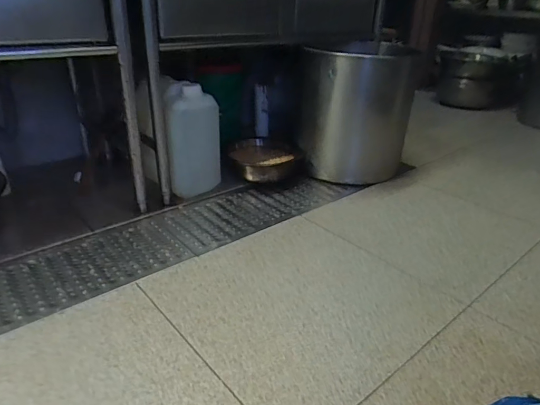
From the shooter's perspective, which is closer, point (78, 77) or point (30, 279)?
point (30, 279)

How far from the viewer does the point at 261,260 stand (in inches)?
44.34

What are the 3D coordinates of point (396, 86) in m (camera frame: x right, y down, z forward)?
(0.492, -0.453, 1.588)

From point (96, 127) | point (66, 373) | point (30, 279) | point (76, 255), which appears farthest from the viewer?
point (96, 127)

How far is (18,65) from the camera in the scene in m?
1.46

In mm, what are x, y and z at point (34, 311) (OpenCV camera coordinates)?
(-536, 248, 927)

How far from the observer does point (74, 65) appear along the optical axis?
1471 mm

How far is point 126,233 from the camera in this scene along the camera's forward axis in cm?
123.1

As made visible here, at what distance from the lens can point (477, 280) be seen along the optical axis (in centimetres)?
107.4

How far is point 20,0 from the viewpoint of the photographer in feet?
3.22

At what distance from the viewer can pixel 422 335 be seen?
0.90 m

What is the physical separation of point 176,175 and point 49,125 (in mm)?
602

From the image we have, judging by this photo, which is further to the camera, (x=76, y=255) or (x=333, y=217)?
(x=333, y=217)

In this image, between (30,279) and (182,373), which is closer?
(182,373)

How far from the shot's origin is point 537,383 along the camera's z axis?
80.0 cm

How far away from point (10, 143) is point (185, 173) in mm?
536

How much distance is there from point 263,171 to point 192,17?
56.2 centimetres

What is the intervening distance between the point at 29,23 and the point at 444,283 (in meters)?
1.24

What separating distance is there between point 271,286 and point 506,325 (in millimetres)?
550

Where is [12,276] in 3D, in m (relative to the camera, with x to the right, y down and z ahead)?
(-0.654, 0.187, 1.035)

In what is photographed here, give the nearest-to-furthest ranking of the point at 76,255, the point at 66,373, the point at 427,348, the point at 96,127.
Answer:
the point at 66,373
the point at 427,348
the point at 76,255
the point at 96,127

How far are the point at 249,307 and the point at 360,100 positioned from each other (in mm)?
947

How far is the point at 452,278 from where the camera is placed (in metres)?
1.08
